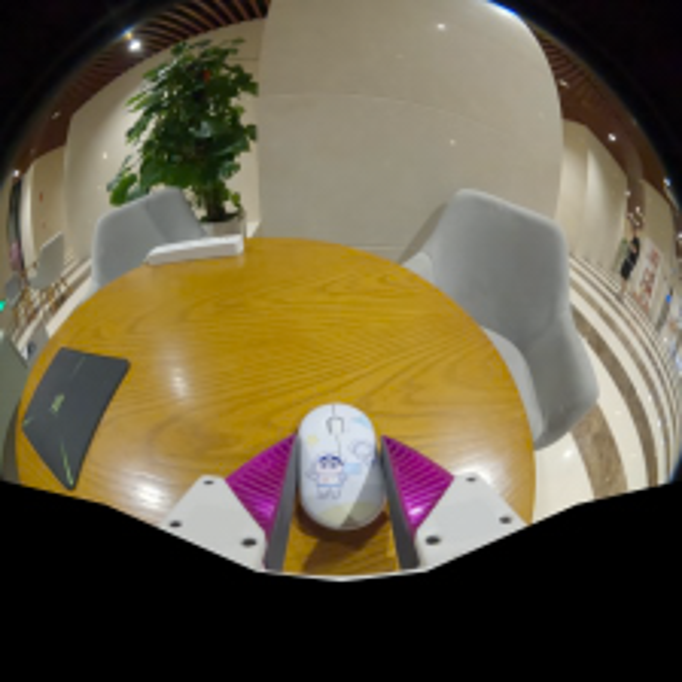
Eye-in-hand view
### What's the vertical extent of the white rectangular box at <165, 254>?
29 mm

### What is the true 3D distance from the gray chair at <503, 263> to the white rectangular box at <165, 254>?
1005 mm

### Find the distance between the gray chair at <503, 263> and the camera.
779 mm

